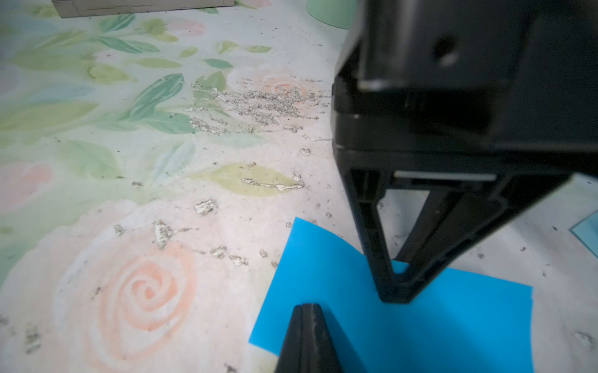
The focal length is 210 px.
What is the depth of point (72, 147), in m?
0.131
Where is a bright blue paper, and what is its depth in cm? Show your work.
Location: (464, 328)
Edge pixels: (272, 282), (531, 358)
Size in pixels = √((531 − 272)² + (358 − 282)²) = 270 px
Physical size ≈ 13.3 cm
Distance = focal length × physical size ÷ size in pixels = 210 × 13.3 ÷ 270 = 10.3 cm
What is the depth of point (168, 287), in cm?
9.9
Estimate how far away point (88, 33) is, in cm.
19.9
